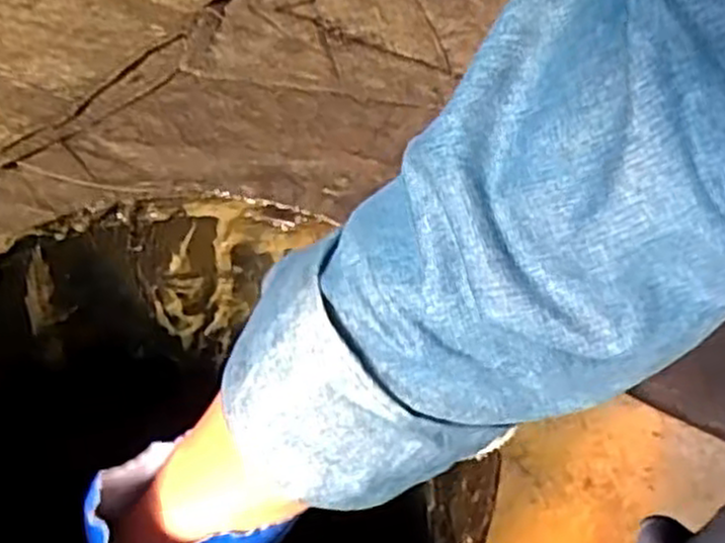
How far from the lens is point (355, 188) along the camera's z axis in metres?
0.98

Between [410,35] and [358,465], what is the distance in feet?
3.20

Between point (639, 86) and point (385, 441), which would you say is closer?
point (639, 86)

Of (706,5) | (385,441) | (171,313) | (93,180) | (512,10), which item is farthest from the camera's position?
(93,180)

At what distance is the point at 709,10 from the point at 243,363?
210 mm

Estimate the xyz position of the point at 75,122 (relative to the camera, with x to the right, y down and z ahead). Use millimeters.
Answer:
(-355, -183, 995)

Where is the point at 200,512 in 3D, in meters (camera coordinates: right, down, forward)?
(-0.076, 0.114, 0.375)

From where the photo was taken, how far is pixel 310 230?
471 mm

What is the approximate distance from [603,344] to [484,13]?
1.10 metres

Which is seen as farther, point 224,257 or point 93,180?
point 93,180

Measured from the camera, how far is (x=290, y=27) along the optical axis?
3.728 ft

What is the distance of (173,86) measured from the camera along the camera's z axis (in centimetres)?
104.8

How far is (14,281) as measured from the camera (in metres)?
0.44

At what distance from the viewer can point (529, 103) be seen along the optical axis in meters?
0.23

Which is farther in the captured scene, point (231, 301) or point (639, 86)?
point (231, 301)

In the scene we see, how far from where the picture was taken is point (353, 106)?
106.9 centimetres

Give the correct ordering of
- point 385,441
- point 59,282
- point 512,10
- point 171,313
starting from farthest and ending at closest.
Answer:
1. point 171,313
2. point 59,282
3. point 385,441
4. point 512,10

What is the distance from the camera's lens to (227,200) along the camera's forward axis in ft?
1.53

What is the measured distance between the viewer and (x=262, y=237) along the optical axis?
1.579 ft

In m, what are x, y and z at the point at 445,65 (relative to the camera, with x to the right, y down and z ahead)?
(0.116, -0.291, 1.135)

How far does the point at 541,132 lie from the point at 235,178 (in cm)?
78.0

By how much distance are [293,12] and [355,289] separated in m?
0.96

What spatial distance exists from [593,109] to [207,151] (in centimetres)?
83.4
